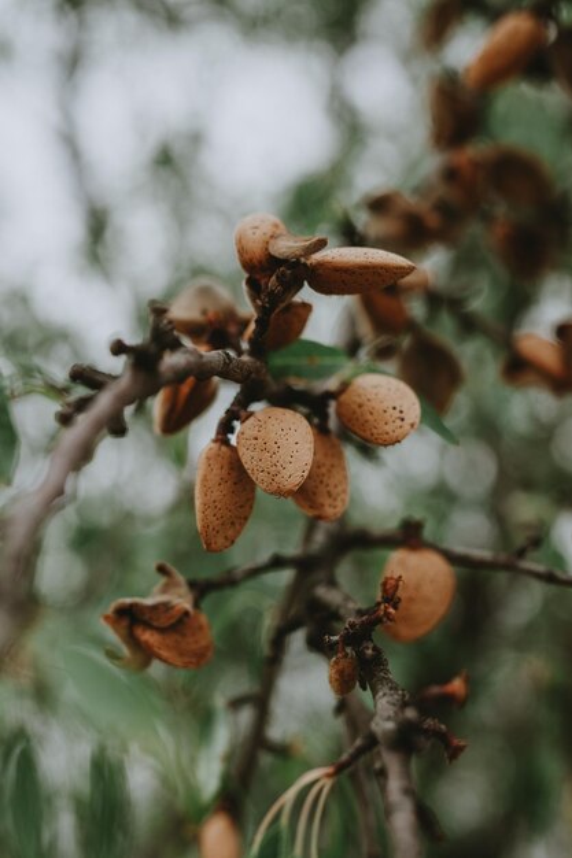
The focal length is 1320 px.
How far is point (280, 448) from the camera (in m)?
0.370
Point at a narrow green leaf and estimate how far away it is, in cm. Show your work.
Location: (307, 361)
Edges: (268, 363), (349, 359)
Apparent span = √((349 − 268)² + (363 − 359)²) = 81 px
Physical span ≈ 2.6 cm
Distance = focal length × physical span / apparent span = 1320 × 2.6 / 81 = 42.4 cm
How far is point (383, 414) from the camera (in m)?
0.398
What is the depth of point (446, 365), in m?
0.538
